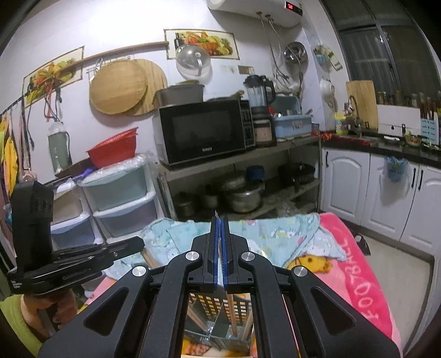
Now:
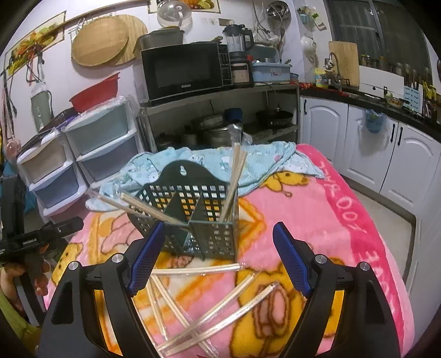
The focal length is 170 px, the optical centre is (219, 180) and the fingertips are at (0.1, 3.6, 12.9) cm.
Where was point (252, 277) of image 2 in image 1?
out of view
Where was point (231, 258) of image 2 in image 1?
[246, 351]
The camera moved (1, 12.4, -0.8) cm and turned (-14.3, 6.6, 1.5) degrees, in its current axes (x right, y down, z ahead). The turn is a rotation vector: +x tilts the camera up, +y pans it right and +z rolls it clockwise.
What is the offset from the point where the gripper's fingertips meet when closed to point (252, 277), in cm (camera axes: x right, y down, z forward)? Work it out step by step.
In image 1: out of view, so can't triangulate
Depth by eye ≈ 23.8 cm
Right of the camera ≈ 5.4 cm
Down from the camera ≈ 15.7 cm
From the fingertips = (right, down, depth) − fingertips = (5.4, 15.7, 23.8) − (0.1, 3.6, 12.9) = (5.3, 12.1, 10.9) cm
Between the fingers? no
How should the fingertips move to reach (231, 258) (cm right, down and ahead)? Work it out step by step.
In image 1: (246, 351)
Lens distortion: too large to triangulate
Depth by eye ≈ 27.1 cm
Right of the camera ≈ 2.1 cm
Down from the camera ≈ 13.5 cm
From the fingertips = (right, down, depth) − fingertips = (2.1, 13.5, 27.1) − (0.1, 3.6, 12.9) = (2.0, 9.9, 14.2) cm
Between the fingers? no
